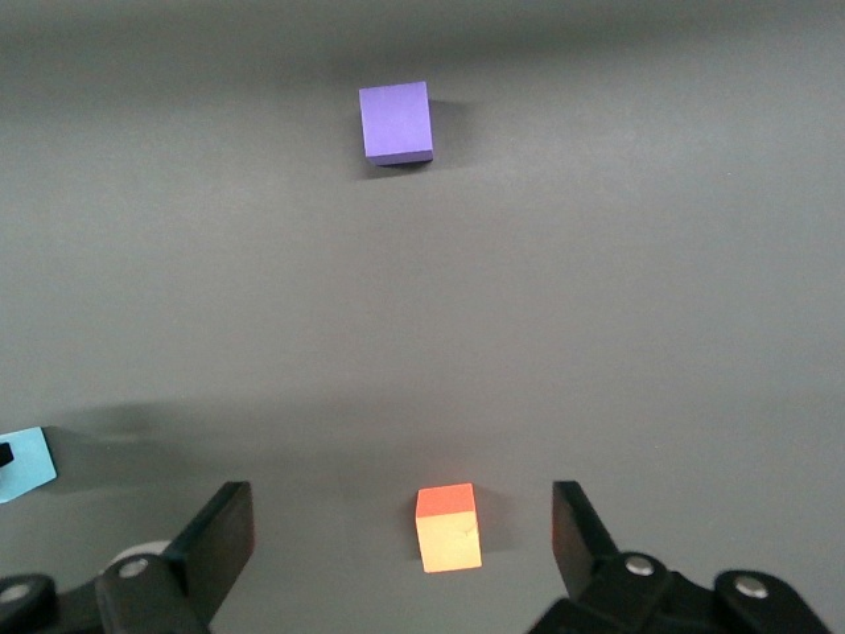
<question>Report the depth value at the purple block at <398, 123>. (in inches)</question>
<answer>Around 17.9 in.</answer>
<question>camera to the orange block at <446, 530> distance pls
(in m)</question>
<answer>Around 0.514 m.</answer>
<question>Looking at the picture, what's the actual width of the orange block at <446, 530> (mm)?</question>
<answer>I'd estimate 64 mm.</answer>
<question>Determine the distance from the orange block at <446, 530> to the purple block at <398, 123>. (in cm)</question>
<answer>Looks like 39.5 cm.</answer>
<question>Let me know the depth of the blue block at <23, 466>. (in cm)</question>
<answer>Roughly 54.1 cm.</answer>
